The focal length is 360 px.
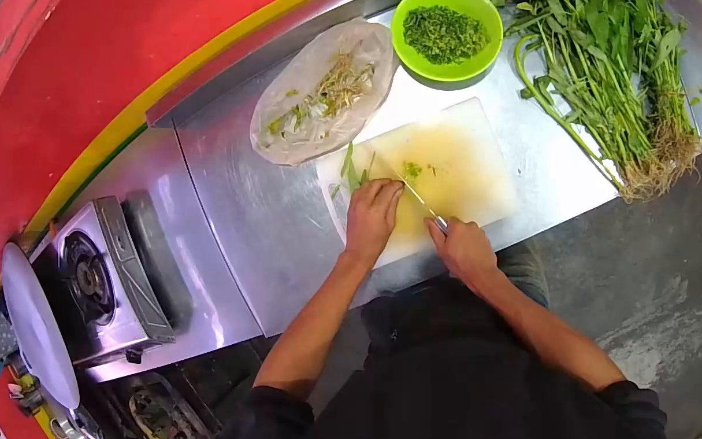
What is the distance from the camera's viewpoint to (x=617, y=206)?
120.4 centimetres

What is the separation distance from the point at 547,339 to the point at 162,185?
0.766 m

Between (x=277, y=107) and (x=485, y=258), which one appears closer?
(x=485, y=258)

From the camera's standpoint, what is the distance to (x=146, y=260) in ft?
2.359

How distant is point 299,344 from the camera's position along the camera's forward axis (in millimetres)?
423

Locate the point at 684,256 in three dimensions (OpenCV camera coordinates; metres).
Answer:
(1.610, 0.204, 1.154)

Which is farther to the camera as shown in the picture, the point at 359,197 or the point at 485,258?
the point at 359,197

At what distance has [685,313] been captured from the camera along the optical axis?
119.7cm

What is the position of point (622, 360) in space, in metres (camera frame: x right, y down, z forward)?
(1.371, 0.773, 1.337)

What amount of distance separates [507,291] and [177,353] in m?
0.735

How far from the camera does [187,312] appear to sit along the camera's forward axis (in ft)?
2.363

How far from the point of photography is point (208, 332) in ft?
2.301

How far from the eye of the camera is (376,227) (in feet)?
1.693

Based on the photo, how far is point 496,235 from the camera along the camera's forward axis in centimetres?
57.2

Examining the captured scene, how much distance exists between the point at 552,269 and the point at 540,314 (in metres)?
1.087

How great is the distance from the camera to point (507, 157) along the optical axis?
1.764ft

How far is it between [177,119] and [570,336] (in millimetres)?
784

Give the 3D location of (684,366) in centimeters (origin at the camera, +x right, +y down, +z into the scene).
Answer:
(188.7, 92.0, 124.1)

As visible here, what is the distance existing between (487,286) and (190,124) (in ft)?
2.043

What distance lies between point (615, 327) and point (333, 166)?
1.568 m
